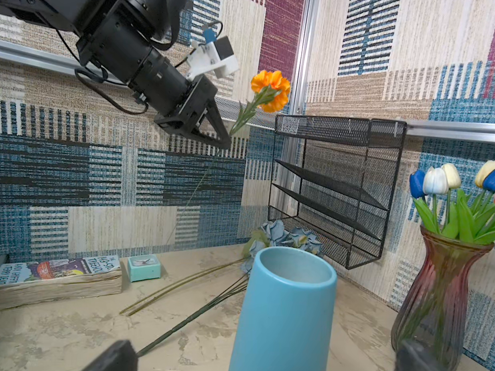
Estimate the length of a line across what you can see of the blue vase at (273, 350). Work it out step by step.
True span ≈ 7.8 cm
Opposite edges: (234, 345), (327, 359)
Span in pixels = √((327 - 234)² + (359 - 345)²) = 94 px
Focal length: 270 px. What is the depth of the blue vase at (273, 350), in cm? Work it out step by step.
Distance from the camera = focal length × true span / span in pixels = 270 × 7.8 / 94 = 22.4 cm
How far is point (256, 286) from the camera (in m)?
0.22
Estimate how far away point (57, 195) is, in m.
0.62
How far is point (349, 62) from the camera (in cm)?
74.4
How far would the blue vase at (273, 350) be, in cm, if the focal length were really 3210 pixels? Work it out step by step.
Distance from the camera = focal length × true span / span in pixels = 3210 × 7.8 / 94 = 266.4 cm
